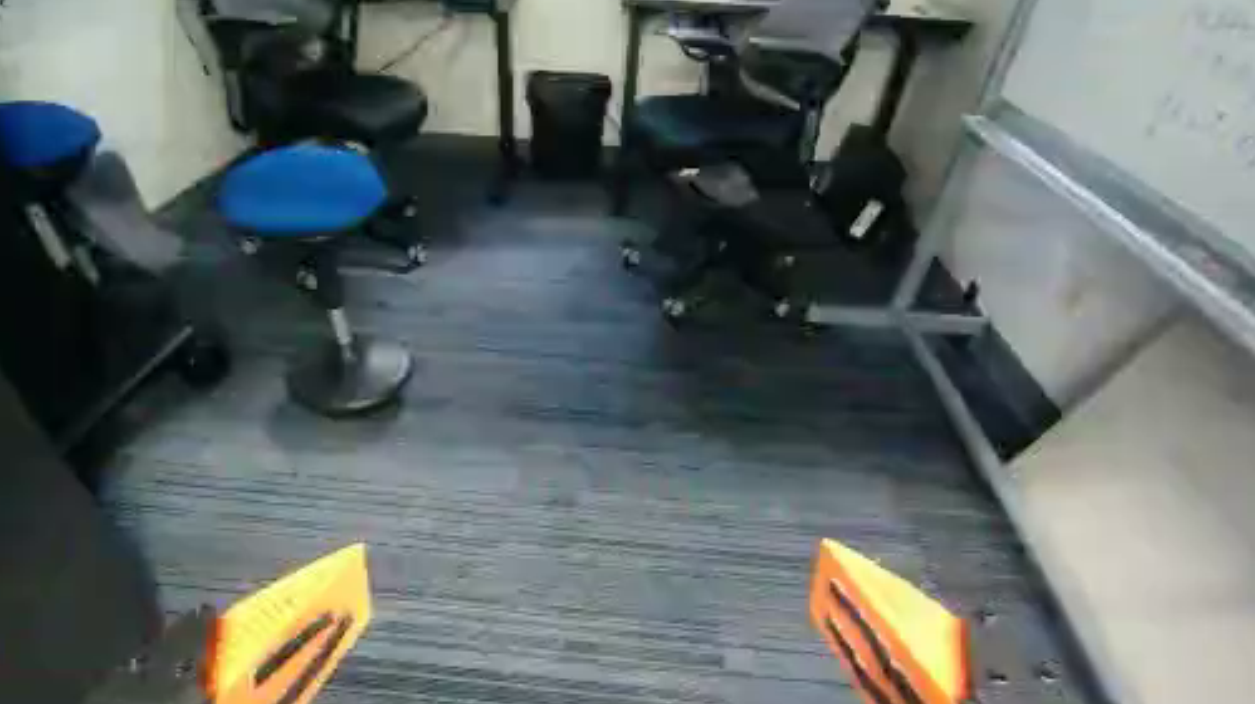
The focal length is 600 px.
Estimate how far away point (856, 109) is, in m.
2.657
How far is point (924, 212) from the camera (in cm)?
228.3
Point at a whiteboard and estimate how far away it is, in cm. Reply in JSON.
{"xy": [1193, 44], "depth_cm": 88.5}
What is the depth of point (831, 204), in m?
2.576
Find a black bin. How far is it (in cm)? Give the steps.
Location: (567, 96)
Edges: (531, 124), (602, 124)
Size in pixels = 602 - 531 = 71 px
Actual size ≈ 31.0 cm
Depth = focal length · actual size / size in pixels = 600 · 31.0 / 71 = 262.0 cm
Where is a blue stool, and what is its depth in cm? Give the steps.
Location: (293, 197)
Edges: (283, 150), (381, 403)
Size in pixels = √((381 - 283)² + (403 - 150)²) = 271 px
Actual size ≈ 57.9 cm
Depth = focal length · actual size / size in pixels = 600 · 57.9 / 271 = 128.2 cm
